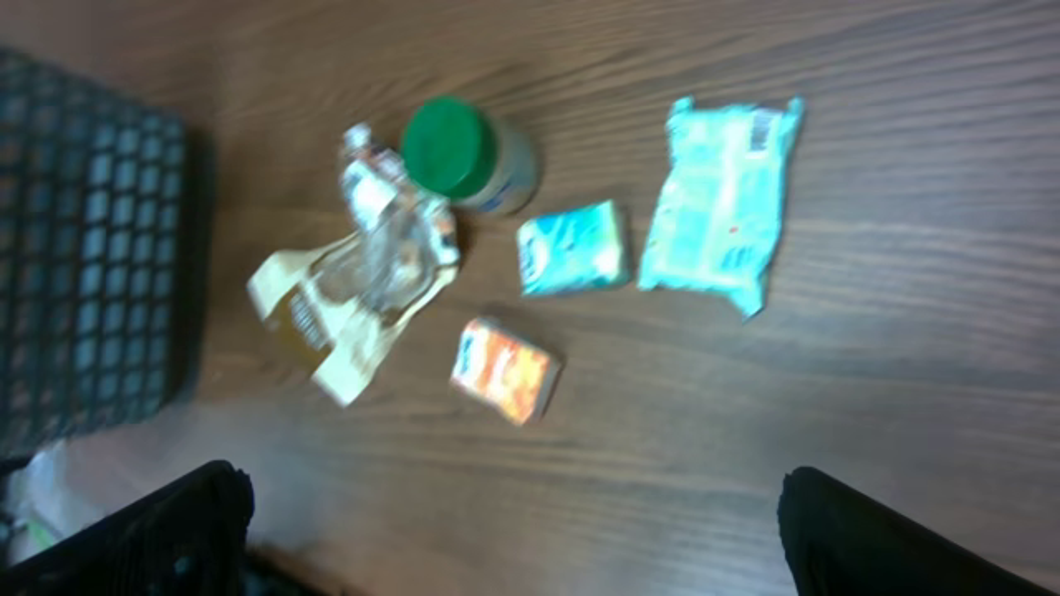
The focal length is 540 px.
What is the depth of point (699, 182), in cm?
32.9
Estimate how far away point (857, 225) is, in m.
0.30
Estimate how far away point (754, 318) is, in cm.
33.0
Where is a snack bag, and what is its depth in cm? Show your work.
Pixel: (505, 371)
Endpoints: (459, 348), (547, 398)
Apparent size = sqrt((547 - 459)^2 + (398 - 348)^2) = 101 px
Actual size: about 7.6 cm
Depth = focal length * actual size / apparent size = 540 * 7.6 / 101 = 40.6 cm
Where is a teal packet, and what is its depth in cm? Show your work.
Pixel: (716, 224)
Endpoints: (702, 290), (737, 105)
Apparent size = sqrt((737 - 702)^2 + (290 - 105)^2) = 188 px
Actual size: about 11.4 cm
Depth = focal length * actual size / apparent size = 540 * 11.4 / 188 = 32.7 cm
